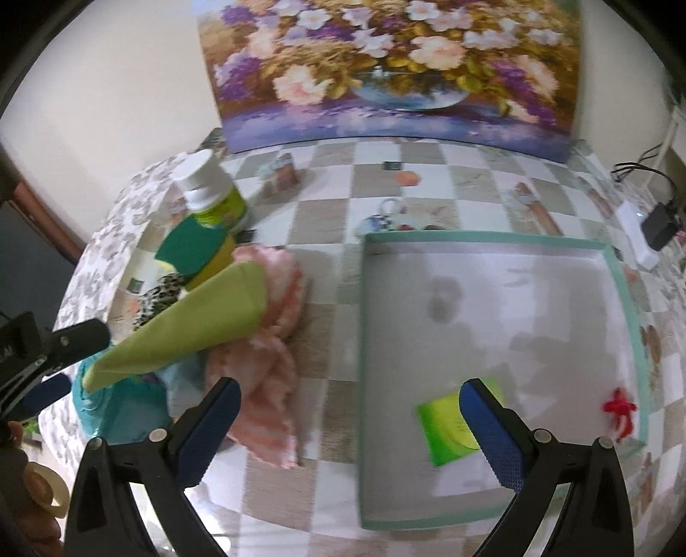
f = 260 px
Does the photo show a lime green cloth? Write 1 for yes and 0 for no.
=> 1
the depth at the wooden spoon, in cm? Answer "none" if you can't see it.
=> none
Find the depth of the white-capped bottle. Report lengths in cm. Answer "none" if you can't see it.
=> 23.5 centimetres from the camera.
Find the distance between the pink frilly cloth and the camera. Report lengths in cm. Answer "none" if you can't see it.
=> About 19.7 centimetres.
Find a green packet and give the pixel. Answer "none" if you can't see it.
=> (450,424)
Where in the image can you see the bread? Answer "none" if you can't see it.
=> none
